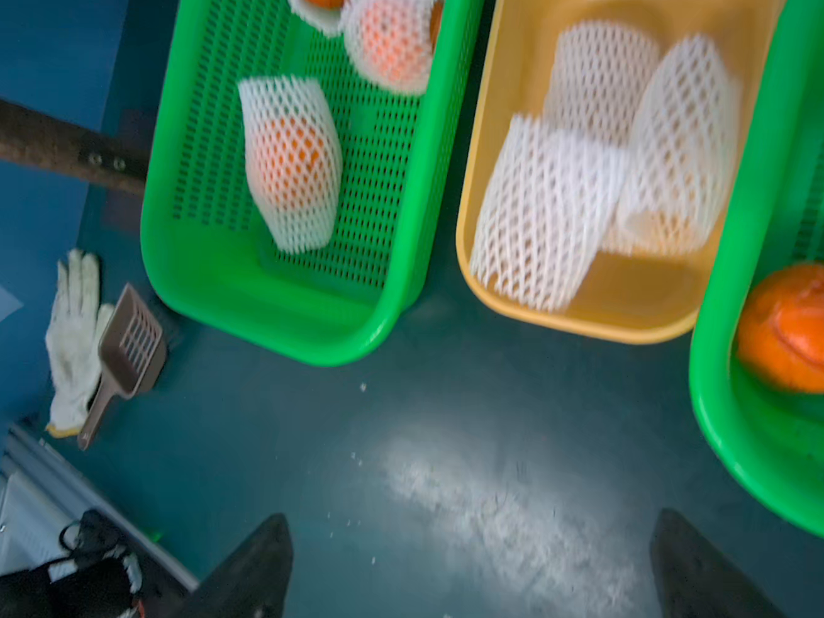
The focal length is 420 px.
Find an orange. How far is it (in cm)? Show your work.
Pixel: (819, 339)
Edge pixels: (822, 264), (822, 393)
Apparent size = 393 - 264 = 129 px
Real size: about 6.2 cm
Distance = focal length * real size / apparent size = 420 * 6.2 / 129 = 20.2 cm
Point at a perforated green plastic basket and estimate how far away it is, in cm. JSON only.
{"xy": [316, 305], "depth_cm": 36.1}
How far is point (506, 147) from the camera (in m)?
0.263
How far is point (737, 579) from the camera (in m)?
0.073
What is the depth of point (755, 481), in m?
0.192
